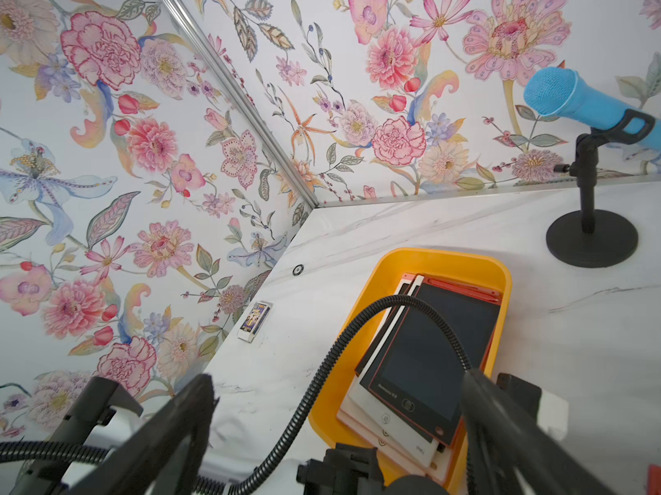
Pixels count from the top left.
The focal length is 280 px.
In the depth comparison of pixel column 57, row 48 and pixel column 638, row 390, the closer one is pixel column 638, row 390.
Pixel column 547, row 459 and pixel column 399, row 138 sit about 0.724 m from each other.
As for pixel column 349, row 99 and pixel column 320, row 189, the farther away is pixel column 320, row 189.
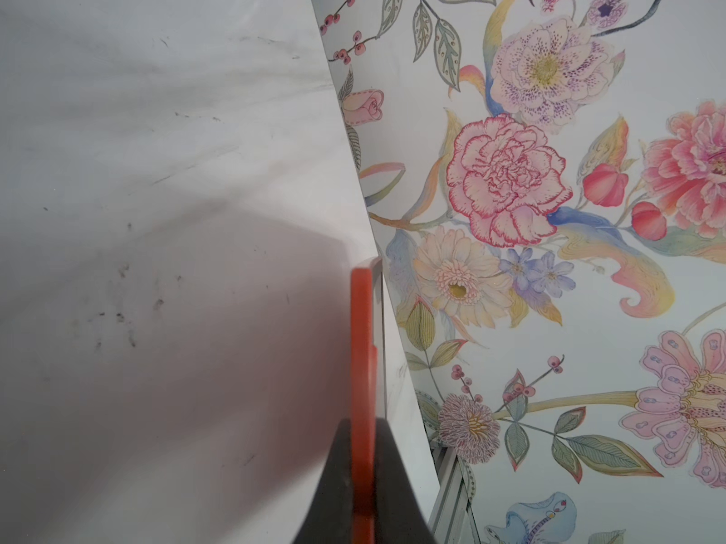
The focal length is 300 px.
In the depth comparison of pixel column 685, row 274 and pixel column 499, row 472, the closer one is pixel column 685, row 274.
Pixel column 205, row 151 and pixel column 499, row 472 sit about 0.481 m from each other.
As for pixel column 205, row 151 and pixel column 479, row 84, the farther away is pixel column 479, row 84.
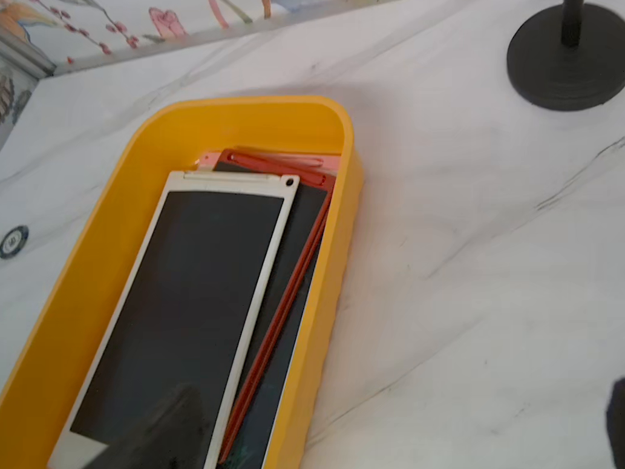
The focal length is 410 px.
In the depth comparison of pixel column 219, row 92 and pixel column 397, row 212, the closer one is pixel column 397, row 212.
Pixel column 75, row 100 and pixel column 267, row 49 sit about 0.321 m from each other.
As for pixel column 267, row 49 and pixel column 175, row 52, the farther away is pixel column 175, row 52.
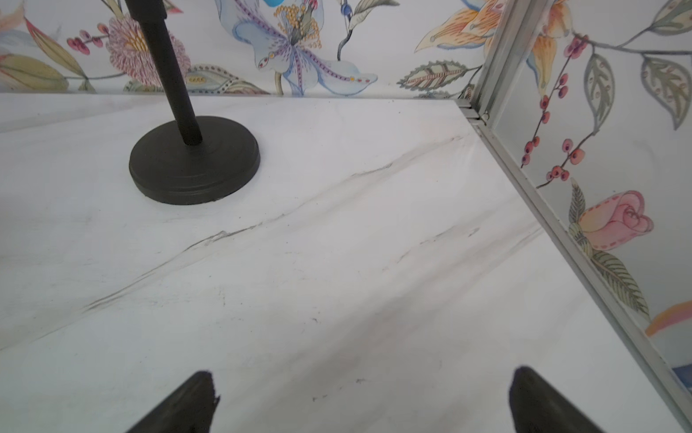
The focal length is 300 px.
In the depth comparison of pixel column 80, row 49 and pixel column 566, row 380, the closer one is pixel column 566, row 380.
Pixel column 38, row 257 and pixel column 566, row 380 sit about 0.368 m from each other.
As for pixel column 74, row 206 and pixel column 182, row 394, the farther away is pixel column 74, row 206.
